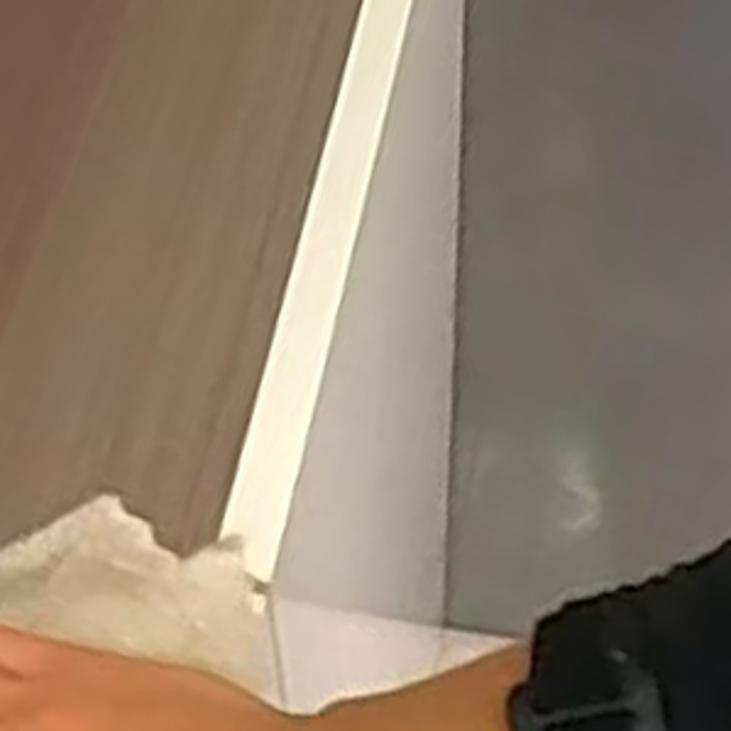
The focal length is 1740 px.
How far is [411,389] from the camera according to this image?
4.380 ft

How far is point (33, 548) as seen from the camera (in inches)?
19.63

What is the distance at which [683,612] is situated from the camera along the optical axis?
0.413 m

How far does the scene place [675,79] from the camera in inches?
49.57

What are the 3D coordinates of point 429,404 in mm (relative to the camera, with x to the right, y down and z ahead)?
(49, 30, 1348)

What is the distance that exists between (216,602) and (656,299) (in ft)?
2.975

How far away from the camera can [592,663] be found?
0.416 metres

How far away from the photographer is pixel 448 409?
1.354 meters

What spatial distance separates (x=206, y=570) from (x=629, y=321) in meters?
0.878

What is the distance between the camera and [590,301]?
1.319 meters

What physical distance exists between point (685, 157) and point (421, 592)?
1.403 feet

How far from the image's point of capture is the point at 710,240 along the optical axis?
1.371 m

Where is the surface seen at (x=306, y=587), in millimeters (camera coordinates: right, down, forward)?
(-49, 184, 1451)

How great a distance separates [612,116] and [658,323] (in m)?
0.194

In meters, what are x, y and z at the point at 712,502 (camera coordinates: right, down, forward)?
(0.290, 0.114, 1.470)

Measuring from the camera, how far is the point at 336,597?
146.6cm
